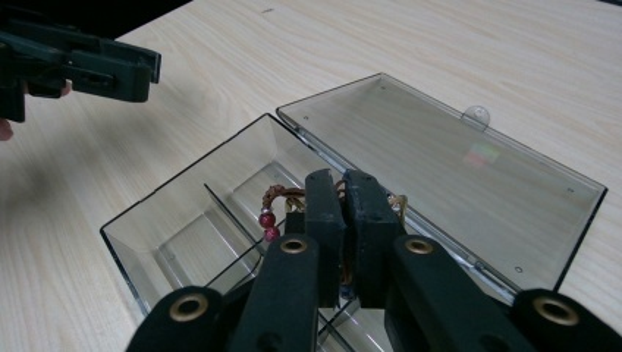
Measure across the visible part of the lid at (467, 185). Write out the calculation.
Real span ≈ 21.0 cm
Endpoints: (325, 92), (572, 253)
Apparent span = √((572 - 325)² + (253 - 92)²) = 295 px
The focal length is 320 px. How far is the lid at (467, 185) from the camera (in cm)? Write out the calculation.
Depth = focal length × real span / apparent span = 320 × 21.0 / 295 = 22.8 cm
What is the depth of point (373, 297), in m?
0.07
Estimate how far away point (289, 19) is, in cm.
36.9
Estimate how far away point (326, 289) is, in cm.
7.0
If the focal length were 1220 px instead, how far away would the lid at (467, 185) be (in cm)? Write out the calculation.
Depth = focal length × real span / apparent span = 1220 × 21.0 / 295 = 86.8 cm
